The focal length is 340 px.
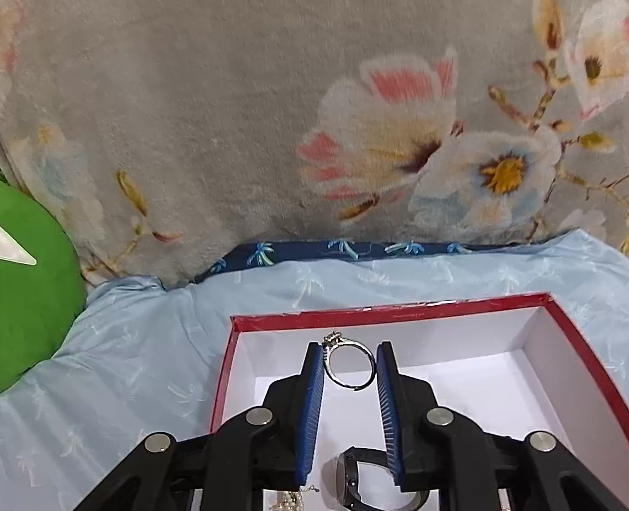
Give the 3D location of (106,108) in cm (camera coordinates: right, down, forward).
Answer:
(-24.0, -16.5, 30.7)

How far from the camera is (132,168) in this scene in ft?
1.19

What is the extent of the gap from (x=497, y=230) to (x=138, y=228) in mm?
514

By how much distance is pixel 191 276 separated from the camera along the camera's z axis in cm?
47.9

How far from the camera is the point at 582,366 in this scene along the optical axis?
9.23 inches

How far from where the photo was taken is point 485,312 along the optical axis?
306 millimetres

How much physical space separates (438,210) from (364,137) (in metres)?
0.15

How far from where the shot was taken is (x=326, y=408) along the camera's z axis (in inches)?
12.32

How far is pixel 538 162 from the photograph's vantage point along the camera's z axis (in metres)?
0.36

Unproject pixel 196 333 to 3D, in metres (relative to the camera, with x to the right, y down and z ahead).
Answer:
(-0.145, 0.093, 0.389)

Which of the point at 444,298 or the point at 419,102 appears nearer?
the point at 419,102

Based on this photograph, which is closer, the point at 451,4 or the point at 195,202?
the point at 451,4

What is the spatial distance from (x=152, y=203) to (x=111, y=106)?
0.14m

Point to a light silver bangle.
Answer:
(347, 368)

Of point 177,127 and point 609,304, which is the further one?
point 609,304

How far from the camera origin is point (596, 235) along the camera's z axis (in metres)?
0.45

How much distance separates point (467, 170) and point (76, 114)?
0.48 metres

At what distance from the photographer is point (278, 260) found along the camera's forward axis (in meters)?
0.42
